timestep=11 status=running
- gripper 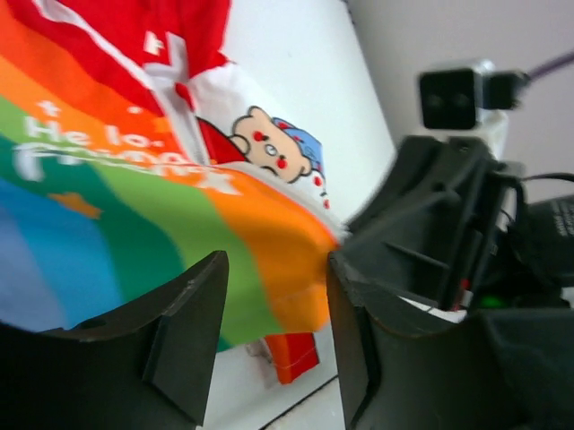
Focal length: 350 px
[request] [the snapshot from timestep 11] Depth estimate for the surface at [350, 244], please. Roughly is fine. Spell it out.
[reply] seven inches
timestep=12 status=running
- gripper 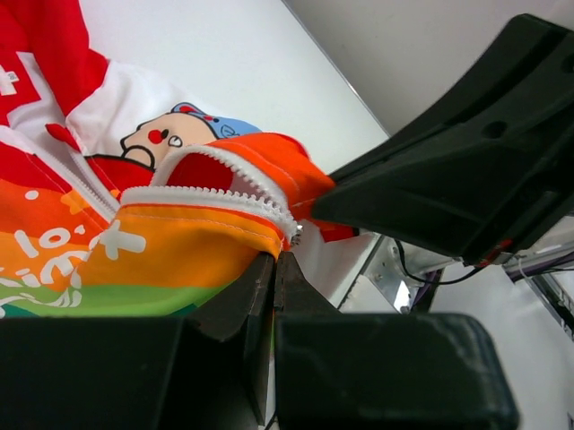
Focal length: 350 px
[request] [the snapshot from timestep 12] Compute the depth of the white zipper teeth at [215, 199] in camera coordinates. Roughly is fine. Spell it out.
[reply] five inches
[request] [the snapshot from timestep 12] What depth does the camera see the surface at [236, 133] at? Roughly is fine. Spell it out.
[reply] thirteen inches
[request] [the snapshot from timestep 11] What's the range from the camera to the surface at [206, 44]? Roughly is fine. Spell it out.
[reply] fifteen inches
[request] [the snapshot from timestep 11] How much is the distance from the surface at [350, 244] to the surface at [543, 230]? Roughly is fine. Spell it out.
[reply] six inches
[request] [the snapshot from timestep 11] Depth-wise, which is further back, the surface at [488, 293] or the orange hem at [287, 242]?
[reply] the surface at [488, 293]
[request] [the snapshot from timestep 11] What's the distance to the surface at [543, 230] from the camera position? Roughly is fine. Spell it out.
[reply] nine inches
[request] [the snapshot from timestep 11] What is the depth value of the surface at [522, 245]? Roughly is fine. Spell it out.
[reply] ten inches
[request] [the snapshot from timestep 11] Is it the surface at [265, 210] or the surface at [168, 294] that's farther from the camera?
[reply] the surface at [265, 210]
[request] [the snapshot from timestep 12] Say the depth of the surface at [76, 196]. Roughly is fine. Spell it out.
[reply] ten inches
